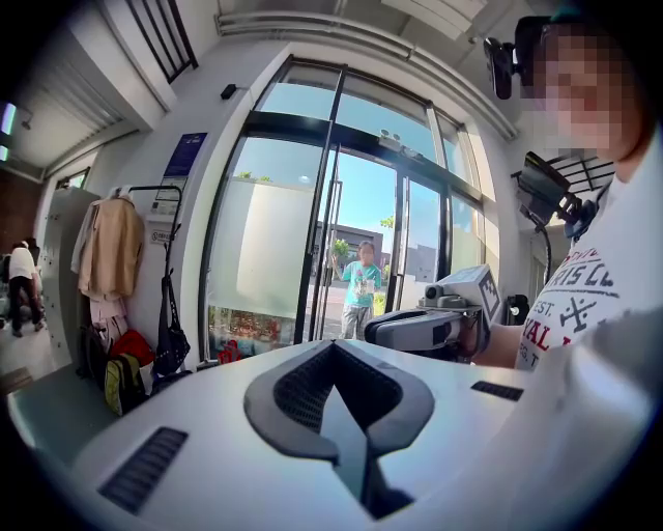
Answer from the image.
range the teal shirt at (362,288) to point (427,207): 128.1 cm
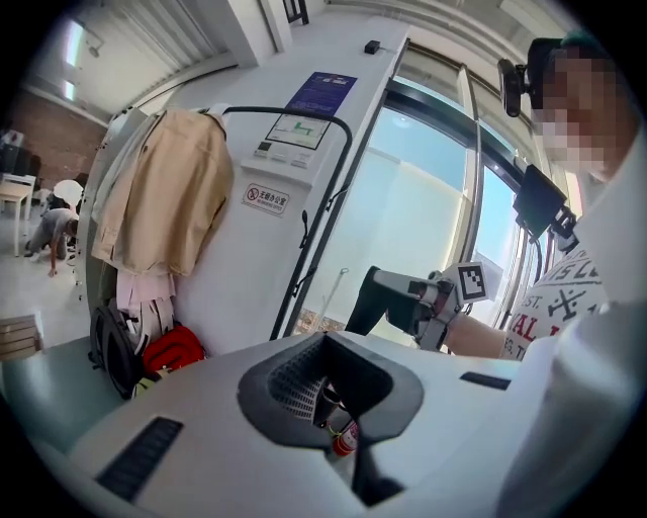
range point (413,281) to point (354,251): 80.8 cm
